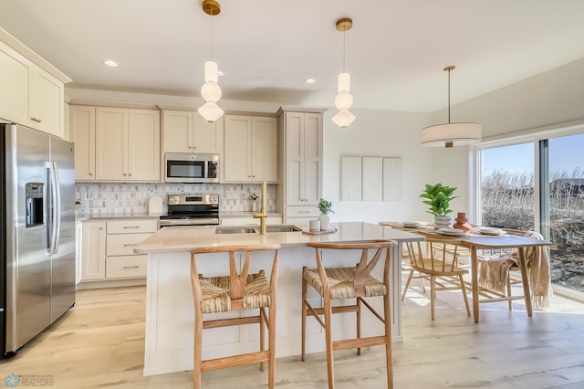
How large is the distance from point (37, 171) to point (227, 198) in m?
2.32

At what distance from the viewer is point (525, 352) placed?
212 cm

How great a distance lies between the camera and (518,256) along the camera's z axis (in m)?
2.81

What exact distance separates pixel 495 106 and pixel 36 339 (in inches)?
226

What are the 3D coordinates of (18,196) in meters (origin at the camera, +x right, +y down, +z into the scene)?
(-1.99, 0.02, 2.01)

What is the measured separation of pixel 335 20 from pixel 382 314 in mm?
2419

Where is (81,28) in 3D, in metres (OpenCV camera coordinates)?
(-1.82, -1.43, 2.40)

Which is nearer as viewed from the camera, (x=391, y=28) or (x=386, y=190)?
(x=391, y=28)

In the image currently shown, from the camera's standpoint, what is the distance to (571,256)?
3.21 meters

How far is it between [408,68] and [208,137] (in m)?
2.71

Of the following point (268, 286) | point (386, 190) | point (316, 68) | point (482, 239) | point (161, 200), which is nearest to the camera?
point (268, 286)

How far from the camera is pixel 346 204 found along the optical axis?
15.4 feet

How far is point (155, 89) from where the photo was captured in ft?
12.5

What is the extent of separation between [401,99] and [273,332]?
3.96 meters

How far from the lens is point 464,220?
303cm

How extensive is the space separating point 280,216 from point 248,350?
6.98 feet

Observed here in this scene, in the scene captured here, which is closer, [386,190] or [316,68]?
[316,68]

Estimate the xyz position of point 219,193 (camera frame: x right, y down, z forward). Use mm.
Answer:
(-1114, -21, 4250)

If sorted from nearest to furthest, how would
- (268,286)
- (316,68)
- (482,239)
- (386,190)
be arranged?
(268,286)
(482,239)
(316,68)
(386,190)

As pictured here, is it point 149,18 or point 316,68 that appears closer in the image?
point 149,18

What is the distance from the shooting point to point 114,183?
12.9ft

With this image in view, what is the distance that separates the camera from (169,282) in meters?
1.86

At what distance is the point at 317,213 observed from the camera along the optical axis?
4.06 metres
